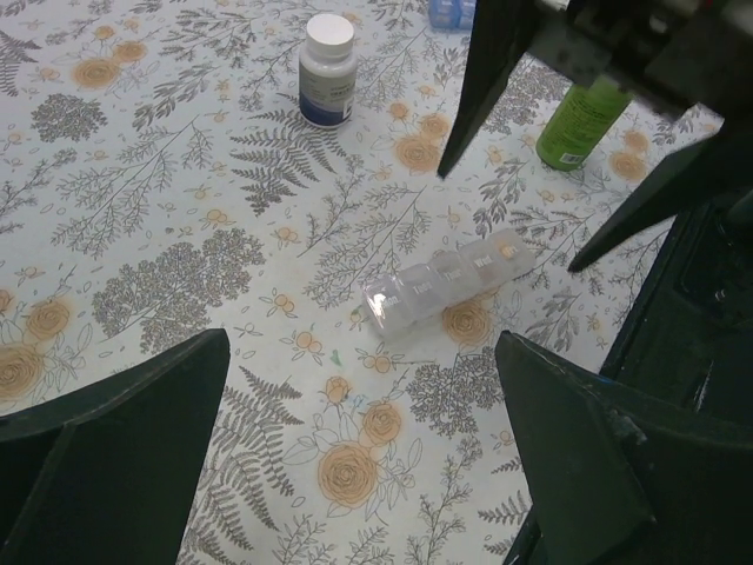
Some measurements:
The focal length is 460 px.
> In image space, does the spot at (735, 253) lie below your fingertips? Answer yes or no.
No.
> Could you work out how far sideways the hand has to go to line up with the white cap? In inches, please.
Measured left/right from the fingertips, the white cap sits 1 inch left.
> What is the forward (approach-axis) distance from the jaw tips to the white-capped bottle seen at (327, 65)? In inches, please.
The forward offset of the white-capped bottle seen at (327, 65) from the gripper's fingertips along the gripper's axis is 12 inches.
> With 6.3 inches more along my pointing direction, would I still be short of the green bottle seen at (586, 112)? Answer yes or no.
Yes.
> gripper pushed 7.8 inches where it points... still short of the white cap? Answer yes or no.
Yes.
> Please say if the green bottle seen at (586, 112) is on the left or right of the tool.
To bring the tool in line with the green bottle seen at (586, 112), nudge it right.
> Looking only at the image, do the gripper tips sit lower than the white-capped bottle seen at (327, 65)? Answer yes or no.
Yes.
